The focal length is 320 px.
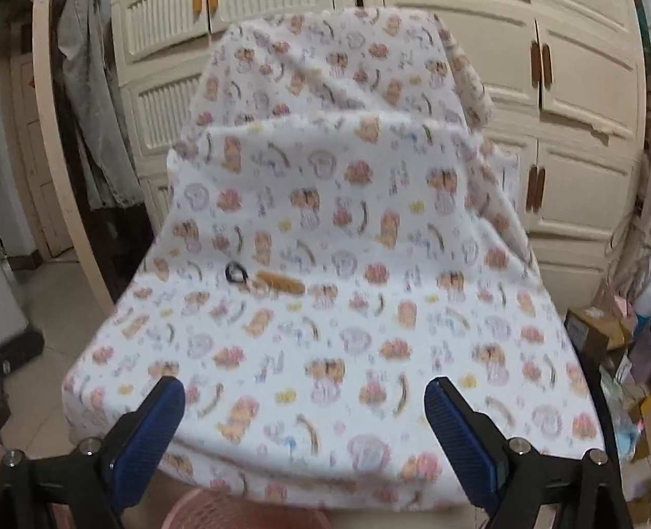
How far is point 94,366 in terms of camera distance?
279mm

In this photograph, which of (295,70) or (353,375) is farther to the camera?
(295,70)

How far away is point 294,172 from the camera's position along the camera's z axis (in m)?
0.37

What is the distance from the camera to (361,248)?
1.306 feet

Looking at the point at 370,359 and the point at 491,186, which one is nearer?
the point at 370,359

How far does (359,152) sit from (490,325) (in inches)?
9.60

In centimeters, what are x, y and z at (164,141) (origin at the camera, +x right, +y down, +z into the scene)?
(-36.5, -29.3, 62.7)

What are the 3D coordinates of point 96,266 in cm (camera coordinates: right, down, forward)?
(-50.4, -0.6, 56.7)

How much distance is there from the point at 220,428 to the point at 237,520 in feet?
1.15

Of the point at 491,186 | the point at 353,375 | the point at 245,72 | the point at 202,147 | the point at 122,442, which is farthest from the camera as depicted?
the point at 245,72

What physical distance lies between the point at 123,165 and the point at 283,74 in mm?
422

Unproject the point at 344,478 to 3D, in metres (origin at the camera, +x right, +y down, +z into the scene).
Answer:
(0.017, 0.160, 0.199)

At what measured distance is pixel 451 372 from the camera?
26.7 cm

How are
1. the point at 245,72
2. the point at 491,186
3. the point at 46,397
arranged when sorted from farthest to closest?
the point at 46,397 > the point at 245,72 > the point at 491,186

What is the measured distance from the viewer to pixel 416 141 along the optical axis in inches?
12.91

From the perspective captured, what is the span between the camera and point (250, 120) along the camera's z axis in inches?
19.90

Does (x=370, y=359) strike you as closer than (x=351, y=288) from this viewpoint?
Yes

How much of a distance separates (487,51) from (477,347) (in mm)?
592

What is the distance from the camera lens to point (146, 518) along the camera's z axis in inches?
16.48

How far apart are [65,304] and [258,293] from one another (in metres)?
1.40

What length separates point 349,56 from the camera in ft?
1.49

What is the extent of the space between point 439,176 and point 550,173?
1.546 feet

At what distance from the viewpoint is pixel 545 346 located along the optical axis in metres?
0.28
